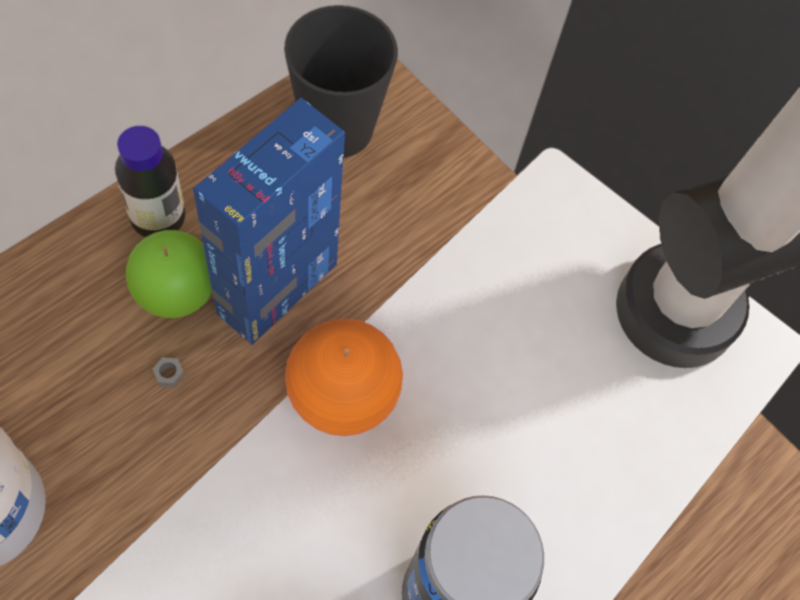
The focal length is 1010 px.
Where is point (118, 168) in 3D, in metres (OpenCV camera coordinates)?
(-0.203, -0.095, 0.730)

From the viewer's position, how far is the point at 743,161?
620mm

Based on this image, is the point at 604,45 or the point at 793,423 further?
the point at 793,423

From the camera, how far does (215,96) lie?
1790 mm

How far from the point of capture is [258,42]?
1850 mm

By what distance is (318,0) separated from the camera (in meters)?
1.904

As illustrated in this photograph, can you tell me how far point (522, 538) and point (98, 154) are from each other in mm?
1339

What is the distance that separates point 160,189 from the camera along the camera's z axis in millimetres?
736

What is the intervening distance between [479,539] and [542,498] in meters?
0.168

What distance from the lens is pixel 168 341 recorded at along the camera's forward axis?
75.9 cm

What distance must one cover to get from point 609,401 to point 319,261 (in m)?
0.243

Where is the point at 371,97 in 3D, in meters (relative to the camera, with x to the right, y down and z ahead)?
(-0.021, -0.152, 0.761)

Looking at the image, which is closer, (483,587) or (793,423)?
(483,587)

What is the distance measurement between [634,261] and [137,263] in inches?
14.74

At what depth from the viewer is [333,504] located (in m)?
0.716

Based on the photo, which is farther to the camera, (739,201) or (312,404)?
(312,404)

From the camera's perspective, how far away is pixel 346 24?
2.602 feet
